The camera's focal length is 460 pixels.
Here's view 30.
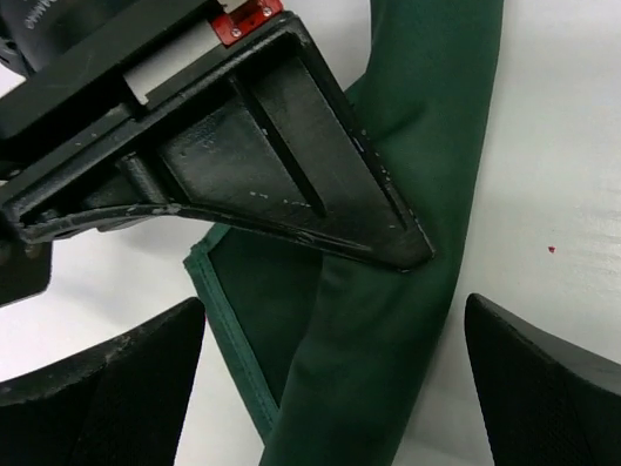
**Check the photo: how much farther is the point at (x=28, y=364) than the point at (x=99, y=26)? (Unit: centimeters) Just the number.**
17.8

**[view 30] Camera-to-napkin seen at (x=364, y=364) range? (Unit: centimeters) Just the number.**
14.9

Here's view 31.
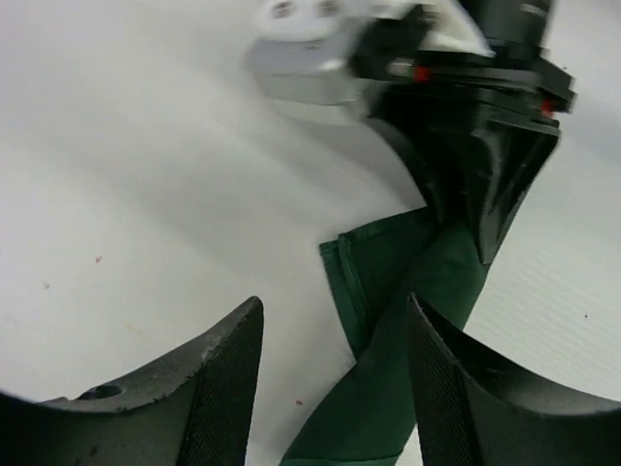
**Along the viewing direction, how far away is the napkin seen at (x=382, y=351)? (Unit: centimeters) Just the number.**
22.6

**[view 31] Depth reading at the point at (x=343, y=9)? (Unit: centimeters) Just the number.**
13.6

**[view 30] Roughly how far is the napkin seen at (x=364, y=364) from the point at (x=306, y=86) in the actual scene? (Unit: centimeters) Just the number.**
9.0

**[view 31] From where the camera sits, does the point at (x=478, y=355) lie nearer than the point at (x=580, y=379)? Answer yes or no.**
Yes.

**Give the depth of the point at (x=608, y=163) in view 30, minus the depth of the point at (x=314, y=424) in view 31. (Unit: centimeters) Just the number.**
-7.2

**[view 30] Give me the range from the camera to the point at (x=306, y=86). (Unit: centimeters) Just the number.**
13.9

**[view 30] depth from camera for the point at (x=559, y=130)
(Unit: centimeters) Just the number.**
15.1

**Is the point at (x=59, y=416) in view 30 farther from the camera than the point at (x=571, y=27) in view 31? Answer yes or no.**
No.

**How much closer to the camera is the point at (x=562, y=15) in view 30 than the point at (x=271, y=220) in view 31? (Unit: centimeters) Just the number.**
12.5

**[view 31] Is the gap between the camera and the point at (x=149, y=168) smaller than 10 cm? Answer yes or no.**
No.

